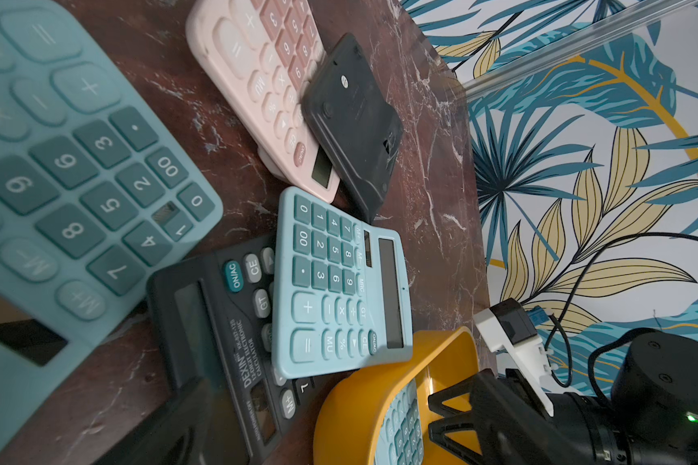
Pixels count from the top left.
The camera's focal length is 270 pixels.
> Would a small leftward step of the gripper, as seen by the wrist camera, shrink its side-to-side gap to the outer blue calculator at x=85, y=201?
yes
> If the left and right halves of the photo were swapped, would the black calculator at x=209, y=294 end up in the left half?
no
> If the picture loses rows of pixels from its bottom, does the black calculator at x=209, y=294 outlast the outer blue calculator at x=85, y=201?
no
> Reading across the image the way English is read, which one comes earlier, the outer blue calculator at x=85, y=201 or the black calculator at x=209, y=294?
the outer blue calculator
